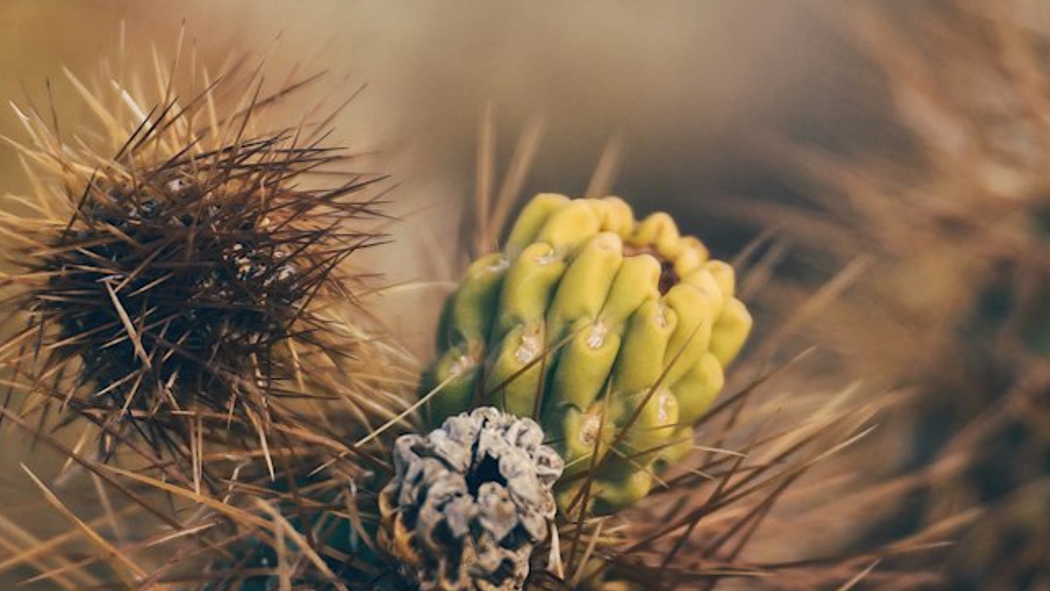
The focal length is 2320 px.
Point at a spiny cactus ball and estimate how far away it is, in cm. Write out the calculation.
Location: (169, 261)
Opposite edges: (2, 378), (331, 143)
Span in the image = sqrt((331 - 2)^2 + (378 - 143)^2) = 404 px
True span ≈ 3.4 cm
Depth = focal length * true span / span in the image = 2320 * 3.4 / 404 = 19.5 cm
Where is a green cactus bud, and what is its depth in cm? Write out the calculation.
Location: (595, 339)
Opposite edges: (454, 290), (721, 387)
Span in the image = sqrt((721 - 454)^2 + (387 - 290)^2) = 284 px
True span ≈ 2.5 cm
Depth = focal length * true span / span in the image = 2320 * 2.5 / 284 = 20.4 cm
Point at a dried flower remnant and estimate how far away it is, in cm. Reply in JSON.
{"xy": [472, 506], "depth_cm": 19.1}
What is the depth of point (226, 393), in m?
0.198
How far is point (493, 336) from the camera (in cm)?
20.4
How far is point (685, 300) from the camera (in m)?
0.201
